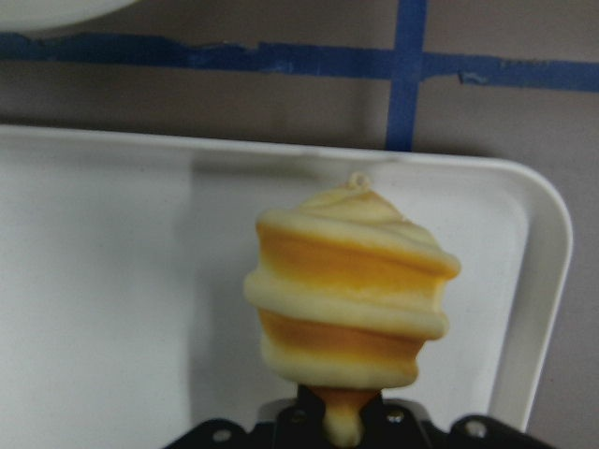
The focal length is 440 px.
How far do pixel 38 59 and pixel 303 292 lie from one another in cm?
12.4

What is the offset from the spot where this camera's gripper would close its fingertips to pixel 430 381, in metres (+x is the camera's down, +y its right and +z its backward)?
(0.009, 0.043, -0.025)

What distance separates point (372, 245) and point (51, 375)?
0.506ft

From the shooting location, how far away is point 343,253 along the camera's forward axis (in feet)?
0.367

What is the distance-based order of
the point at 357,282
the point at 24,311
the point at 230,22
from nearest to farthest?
the point at 357,282, the point at 230,22, the point at 24,311

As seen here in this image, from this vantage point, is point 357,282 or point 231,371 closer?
point 357,282

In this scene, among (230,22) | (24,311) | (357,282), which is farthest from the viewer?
(24,311)

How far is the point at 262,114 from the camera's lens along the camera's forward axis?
15.6cm

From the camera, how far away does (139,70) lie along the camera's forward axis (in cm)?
15.2

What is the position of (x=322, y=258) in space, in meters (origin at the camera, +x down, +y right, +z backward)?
(0.009, 0.005, -0.112)

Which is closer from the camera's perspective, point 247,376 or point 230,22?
point 230,22

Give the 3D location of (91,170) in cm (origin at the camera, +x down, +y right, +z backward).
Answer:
(-2.0, -7.7, -16.0)

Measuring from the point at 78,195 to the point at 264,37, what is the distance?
89 mm

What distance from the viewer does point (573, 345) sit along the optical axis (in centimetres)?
18.2

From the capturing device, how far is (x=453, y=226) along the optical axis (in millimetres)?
166

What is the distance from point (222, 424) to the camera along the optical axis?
0.107 meters

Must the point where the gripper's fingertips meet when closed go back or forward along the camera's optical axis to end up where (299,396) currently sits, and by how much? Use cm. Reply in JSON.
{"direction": "back", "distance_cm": 3.4}

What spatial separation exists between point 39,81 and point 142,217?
5.9cm

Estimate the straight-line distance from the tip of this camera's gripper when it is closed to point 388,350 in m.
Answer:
0.050

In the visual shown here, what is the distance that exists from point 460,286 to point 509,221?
0.032 metres

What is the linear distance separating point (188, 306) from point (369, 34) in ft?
0.402

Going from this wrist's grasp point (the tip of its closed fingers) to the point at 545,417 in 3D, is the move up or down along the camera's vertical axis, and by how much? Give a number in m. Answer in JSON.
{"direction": "down", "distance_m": 0.028}

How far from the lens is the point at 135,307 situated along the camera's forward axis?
0.575 ft

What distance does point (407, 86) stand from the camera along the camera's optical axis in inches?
6.05

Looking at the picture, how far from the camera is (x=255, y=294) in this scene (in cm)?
11.5

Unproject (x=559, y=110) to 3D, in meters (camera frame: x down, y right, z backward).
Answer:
(-0.041, 0.093, -0.156)

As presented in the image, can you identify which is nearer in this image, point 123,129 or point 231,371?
point 123,129
